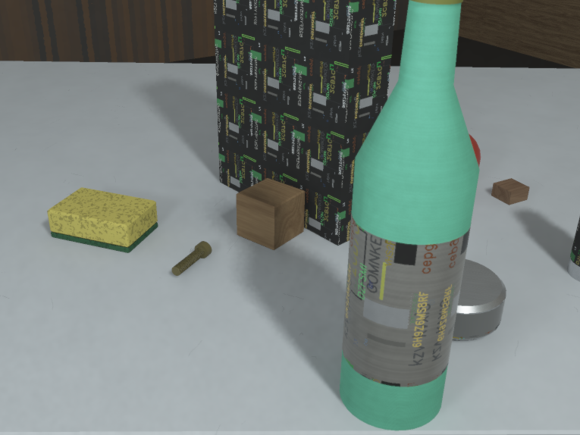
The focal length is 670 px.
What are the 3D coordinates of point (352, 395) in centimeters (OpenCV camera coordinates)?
(4.4, 12.6, 47.5)

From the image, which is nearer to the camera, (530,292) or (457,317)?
(457,317)

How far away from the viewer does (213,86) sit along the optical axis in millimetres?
1169

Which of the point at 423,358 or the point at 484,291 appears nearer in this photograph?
the point at 423,358

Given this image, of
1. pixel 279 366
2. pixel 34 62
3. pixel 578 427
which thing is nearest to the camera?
pixel 578 427

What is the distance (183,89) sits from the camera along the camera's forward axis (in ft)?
3.788

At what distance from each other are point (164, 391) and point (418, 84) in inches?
11.38

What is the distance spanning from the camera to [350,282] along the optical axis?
0.444m

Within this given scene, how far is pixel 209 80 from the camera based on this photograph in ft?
3.940

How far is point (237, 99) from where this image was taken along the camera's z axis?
744mm

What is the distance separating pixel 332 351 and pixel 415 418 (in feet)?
0.324

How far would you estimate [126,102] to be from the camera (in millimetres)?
1085

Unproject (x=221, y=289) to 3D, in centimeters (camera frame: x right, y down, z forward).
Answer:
(-6.3, 6.6, 61.9)

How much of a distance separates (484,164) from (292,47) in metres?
0.360

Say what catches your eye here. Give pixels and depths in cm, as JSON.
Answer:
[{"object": "bolt", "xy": [192, 258], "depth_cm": 64.7}, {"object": "cube", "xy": [270, 213], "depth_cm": 66.4}, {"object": "sponge", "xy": [103, 219], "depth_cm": 66.7}, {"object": "block", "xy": [510, 191], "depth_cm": 77.7}]

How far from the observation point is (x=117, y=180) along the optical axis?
0.823 metres

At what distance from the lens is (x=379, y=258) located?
412 mm

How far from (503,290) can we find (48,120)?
0.724 m
